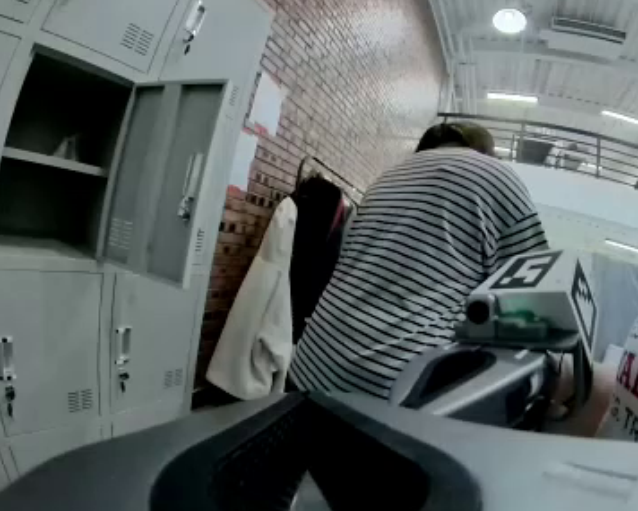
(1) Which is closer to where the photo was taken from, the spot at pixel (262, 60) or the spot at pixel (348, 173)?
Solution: The spot at pixel (262, 60).
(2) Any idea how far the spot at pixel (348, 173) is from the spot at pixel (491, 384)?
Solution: 2.42 m.
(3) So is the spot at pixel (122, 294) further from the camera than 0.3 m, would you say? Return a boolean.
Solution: True
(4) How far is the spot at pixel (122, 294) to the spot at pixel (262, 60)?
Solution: 1.40 m.
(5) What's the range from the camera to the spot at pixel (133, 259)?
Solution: 0.50 m.
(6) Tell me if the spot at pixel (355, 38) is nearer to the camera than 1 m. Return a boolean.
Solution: False
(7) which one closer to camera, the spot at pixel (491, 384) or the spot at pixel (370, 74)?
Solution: The spot at pixel (491, 384).
